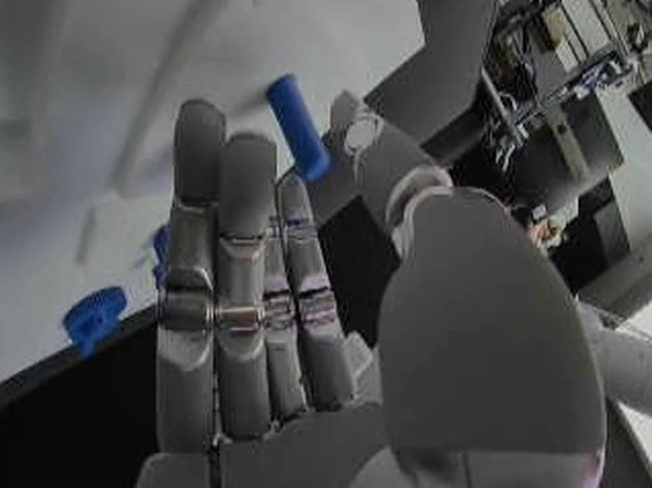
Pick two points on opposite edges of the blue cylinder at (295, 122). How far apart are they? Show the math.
Physical size: about 4.6 cm
Endpoints: (277, 81), (319, 177)
Size in pixels = sqrt((319 - 277)^2 + (177 - 81)^2) = 105 px
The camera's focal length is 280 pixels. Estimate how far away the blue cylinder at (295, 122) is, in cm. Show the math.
Depth = focal length * physical size / size in pixels = 280 * 4.6 / 105 = 12.3 cm
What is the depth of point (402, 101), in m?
0.302
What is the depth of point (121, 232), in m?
0.139
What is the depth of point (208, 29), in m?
0.080
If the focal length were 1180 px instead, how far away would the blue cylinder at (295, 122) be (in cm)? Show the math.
Depth = focal length * physical size / size in pixels = 1180 * 4.6 / 105 = 51.7 cm
